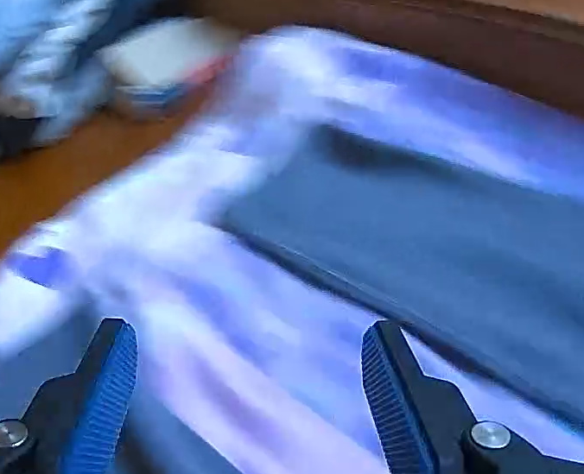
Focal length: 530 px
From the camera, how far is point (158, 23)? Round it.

approximately 22 in

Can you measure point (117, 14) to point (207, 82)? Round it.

approximately 6 in

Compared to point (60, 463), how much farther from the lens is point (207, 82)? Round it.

approximately 17 in

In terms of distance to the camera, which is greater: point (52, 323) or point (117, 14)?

point (117, 14)

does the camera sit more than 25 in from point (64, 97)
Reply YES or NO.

NO

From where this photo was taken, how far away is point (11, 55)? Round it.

approximately 19 in

